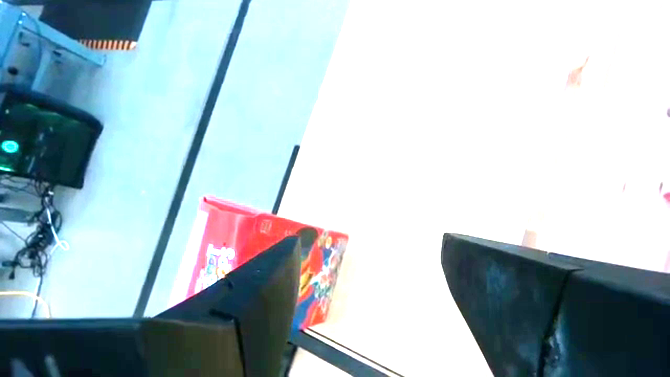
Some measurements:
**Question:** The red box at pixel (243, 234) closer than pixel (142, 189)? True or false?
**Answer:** true

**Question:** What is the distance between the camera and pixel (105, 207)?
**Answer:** 201.8 cm

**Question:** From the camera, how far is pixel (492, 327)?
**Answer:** 7.8 cm

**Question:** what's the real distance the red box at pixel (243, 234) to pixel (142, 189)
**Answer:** 204.2 cm

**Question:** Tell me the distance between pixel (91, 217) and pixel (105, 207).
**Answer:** 12.7 cm

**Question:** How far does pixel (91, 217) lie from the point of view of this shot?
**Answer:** 204.7 cm

